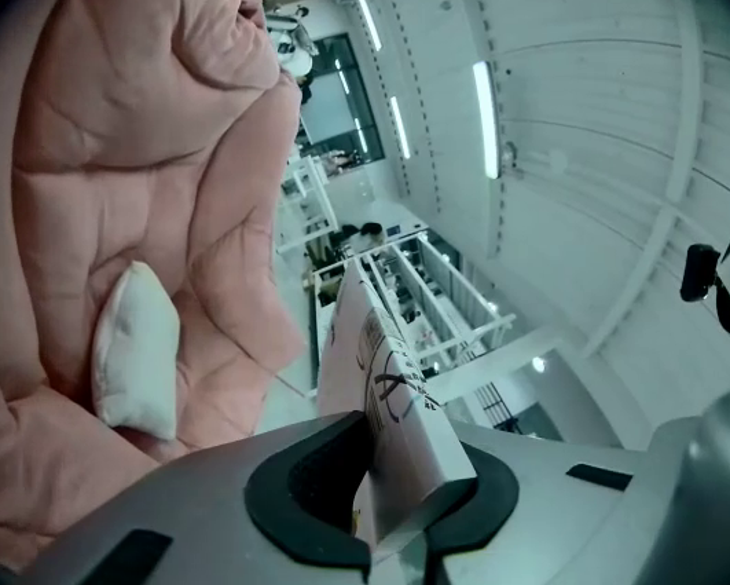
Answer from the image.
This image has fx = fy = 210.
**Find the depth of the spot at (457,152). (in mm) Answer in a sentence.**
Looking through the camera, the spot at (457,152) is about 2759 mm away.

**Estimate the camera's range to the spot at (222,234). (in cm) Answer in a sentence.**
The distance from the camera to the spot at (222,234) is 39.3 cm.

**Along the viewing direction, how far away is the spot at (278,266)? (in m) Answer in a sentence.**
The distance between the lens and the spot at (278,266) is 2.144 m.

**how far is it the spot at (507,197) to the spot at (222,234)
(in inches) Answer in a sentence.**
The distance of the spot at (507,197) from the spot at (222,234) is about 116.7 in.

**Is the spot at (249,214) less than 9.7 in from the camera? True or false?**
false

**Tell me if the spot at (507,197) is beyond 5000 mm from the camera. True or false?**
false

